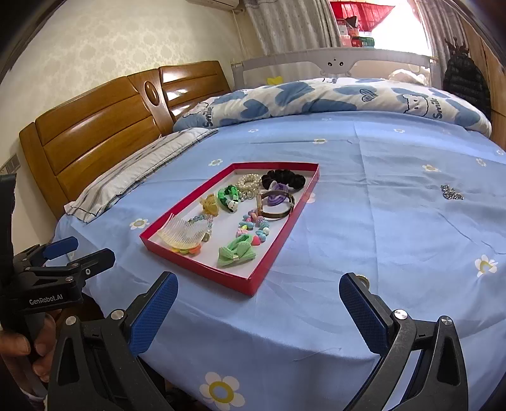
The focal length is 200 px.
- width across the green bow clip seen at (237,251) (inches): 1.6
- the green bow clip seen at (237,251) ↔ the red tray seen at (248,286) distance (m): 0.057
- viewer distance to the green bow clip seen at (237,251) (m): 0.228
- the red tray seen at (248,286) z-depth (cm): 17.9
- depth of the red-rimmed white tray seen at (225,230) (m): 0.296
